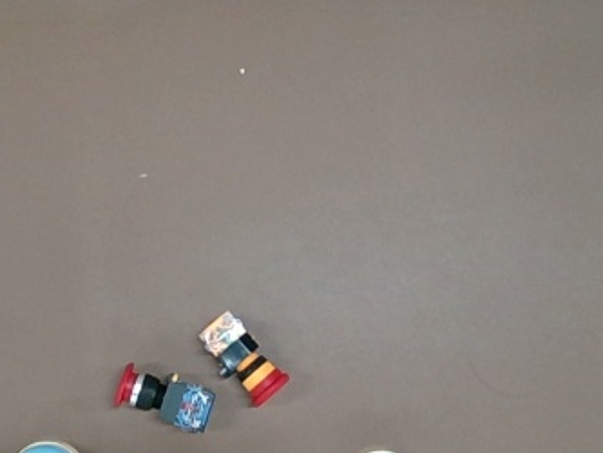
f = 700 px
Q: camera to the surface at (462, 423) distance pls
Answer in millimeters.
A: About 596 millimeters.
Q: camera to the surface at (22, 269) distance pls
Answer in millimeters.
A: About 583 millimeters.
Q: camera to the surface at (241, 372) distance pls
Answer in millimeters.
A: About 562 millimeters.
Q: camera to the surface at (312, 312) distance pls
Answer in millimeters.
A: About 601 millimeters.
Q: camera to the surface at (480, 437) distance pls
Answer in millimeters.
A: About 595 millimeters.
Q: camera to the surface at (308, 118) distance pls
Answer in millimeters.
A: About 631 millimeters.
